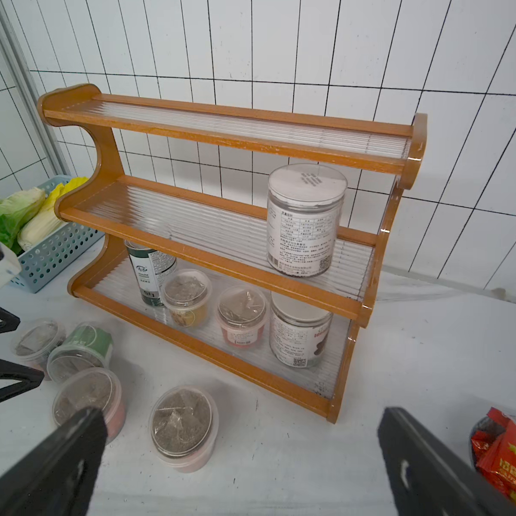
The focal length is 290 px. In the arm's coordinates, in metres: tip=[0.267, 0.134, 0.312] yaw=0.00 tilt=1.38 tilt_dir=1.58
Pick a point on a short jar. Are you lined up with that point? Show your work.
Short jar: pixel (306, 187)
Where the gripper would land if lowered vertically: below the image
Error right in the image: about 0.064 m
Error up in the image: about 0.238 m
Image right, in the arm's axes = (cos(yaw), sin(yaw)) = (cos(0.00), sin(0.00)) = (1.000, 0.000)
Image up, in the arm's axes = (-sin(yaw), cos(yaw)) = (0.000, 1.000)
Move = error right * image right + error up * image up = 0.064 * (1.000, 0.000) + 0.238 * (0.000, 1.000) = (0.064, 0.238) m
Goal = tip + move = (0.267, 0.134) + (0.064, 0.238) = (0.331, 0.372) m
Distance to move = sqrt(0.064^2 + 0.238^2) = 0.246 m
Lined up (within 0.02 m)? 0.246 >= 0.02, so no
